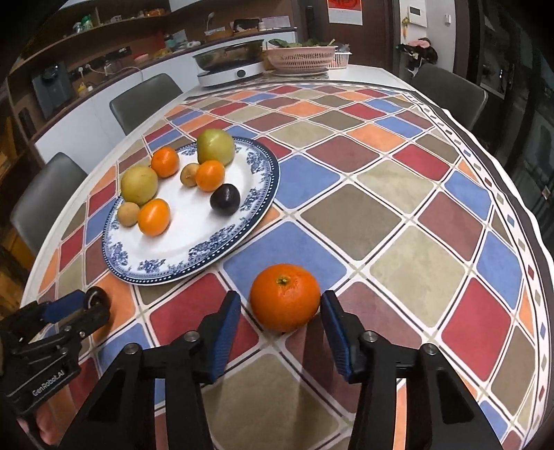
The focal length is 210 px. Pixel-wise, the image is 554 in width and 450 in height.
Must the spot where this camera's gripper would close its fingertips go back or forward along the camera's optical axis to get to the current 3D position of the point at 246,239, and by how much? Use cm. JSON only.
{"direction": "forward", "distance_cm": 4.2}

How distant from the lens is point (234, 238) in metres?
0.156

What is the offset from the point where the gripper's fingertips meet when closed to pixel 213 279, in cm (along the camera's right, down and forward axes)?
(-5.2, -0.6, 2.4)

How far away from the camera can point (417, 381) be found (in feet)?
0.177

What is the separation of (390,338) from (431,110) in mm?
496

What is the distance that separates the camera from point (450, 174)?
19.7 centimetres

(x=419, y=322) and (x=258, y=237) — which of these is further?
(x=258, y=237)

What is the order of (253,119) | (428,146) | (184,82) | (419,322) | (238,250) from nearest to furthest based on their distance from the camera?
(419,322) → (238,250) → (428,146) → (253,119) → (184,82)

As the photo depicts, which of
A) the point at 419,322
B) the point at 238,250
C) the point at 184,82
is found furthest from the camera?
the point at 184,82

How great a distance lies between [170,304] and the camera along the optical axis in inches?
5.65

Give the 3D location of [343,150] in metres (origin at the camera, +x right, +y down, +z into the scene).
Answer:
(0.077, -0.107, 0.235)

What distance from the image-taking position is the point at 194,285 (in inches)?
5.97

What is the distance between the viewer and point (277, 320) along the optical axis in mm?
108

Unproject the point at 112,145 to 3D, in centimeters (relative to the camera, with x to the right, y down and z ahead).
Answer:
(-88.4, -48.9, 78.0)

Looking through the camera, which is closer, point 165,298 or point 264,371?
point 264,371

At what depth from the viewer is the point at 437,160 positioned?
215 mm

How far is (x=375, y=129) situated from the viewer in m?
0.267

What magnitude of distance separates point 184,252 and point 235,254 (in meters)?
0.044

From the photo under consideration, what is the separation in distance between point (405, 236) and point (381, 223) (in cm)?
2.4

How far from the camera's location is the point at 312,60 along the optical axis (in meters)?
0.462

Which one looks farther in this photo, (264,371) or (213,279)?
(213,279)

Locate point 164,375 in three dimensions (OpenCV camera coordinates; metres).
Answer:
(-0.045, 0.053, 0.061)

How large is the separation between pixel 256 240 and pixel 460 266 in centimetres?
17.5

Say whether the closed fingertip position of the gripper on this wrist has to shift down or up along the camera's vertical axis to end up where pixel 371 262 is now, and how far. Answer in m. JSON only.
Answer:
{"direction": "up", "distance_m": 0.019}

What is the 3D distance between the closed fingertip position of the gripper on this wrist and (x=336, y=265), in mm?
47

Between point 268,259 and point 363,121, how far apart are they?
277 millimetres

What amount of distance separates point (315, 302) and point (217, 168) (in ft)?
0.514
